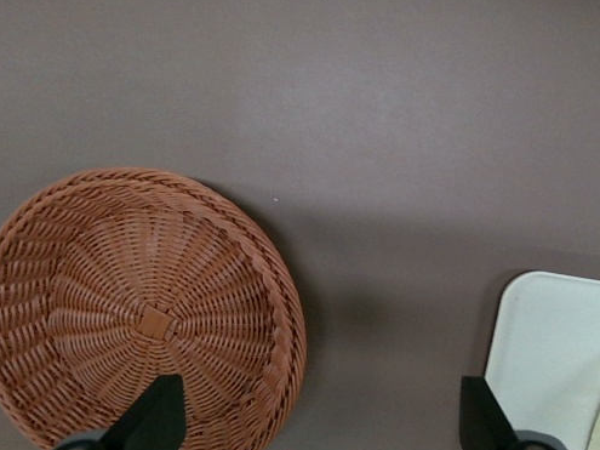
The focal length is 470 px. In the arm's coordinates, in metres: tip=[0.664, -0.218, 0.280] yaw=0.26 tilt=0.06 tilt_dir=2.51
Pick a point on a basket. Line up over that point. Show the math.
Basket: pixel (127, 323)
Spot straight below the gripper: (357, 252)
Offset right in the picture ≈ -0.217 m
Offset up in the picture ≈ -0.066 m
Picture right, in the arm's axes = (cos(yaw), sin(yaw)) = (cos(0.26), sin(0.26)) = (0.966, 0.257)
Picture up, in the arm's axes = (-sin(yaw), cos(yaw)) = (-0.257, 0.966)
Move = offset right × picture right + offset up × picture up = -0.217 × (0.966, 0.257) + (-0.066) × (-0.257, 0.966) = (-0.193, -0.120) m
Goal = tip + move = (0.664, -0.218) + (-0.193, -0.120) = (0.471, -0.338) m
Distance to move = √((-0.193)² + (-0.120)²) = 0.227 m
Lined up already (within 0.02 m)? 0.227 ≥ 0.02, so no
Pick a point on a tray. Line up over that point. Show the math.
Tray: pixel (552, 353)
Spot straight below the gripper: (357, 252)
Offset right in the picture ≈ 0.185 m
Offset up in the picture ≈ -0.099 m
Picture right, in the arm's axes = (cos(yaw), sin(yaw)) = (cos(0.26), sin(0.26)) = (0.966, 0.257)
Picture up, in the arm's axes = (-sin(yaw), cos(yaw)) = (-0.257, 0.966)
Move = offset right × picture right + offset up × picture up = 0.185 × (0.966, 0.257) + (-0.099) × (-0.257, 0.966) = (0.204, -0.048) m
Goal = tip + move = (0.664, -0.218) + (0.204, -0.048) = (0.868, -0.266) m
Distance to move = √(0.204² + (-0.048)²) = 0.210 m
Lined up already (within 0.02 m)? 0.210 ≥ 0.02, so no
